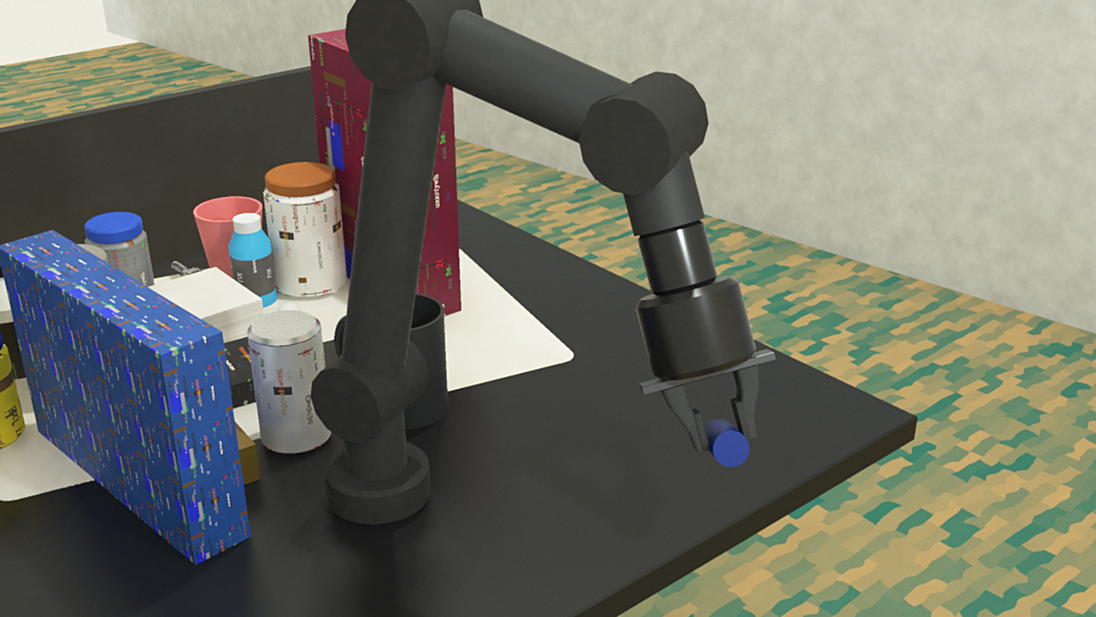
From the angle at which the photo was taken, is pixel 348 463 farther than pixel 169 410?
Yes

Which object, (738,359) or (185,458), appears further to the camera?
(185,458)

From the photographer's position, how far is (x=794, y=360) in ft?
4.22

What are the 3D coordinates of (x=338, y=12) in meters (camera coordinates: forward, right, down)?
(4.672, -0.809, -1.143)

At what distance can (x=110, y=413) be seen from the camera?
100.8 centimetres

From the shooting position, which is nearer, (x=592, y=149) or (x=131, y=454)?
(x=592, y=149)

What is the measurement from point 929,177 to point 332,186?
2.25 m

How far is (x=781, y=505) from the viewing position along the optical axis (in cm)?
107.5

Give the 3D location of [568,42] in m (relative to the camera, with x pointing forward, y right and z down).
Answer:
(3.935, 0.065, -0.865)

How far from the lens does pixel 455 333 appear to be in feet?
4.41

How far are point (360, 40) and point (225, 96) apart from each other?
3.316ft

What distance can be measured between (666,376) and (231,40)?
4.76 m

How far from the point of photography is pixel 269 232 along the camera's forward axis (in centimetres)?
140.2

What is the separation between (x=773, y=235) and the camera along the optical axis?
3.64 m

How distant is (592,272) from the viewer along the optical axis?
148.5cm

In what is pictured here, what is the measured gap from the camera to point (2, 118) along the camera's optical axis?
15.375 ft

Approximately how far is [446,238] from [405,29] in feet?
1.77
